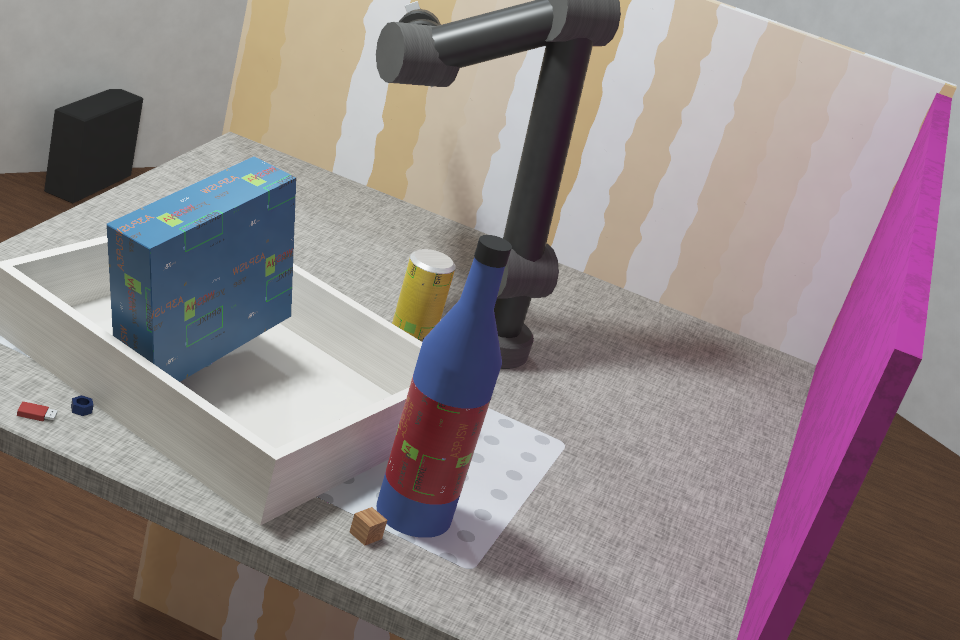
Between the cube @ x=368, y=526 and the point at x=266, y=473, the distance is 0.1 m.
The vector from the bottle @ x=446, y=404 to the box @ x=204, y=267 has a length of 0.3 m.
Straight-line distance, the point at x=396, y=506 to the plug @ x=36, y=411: 0.4 m.
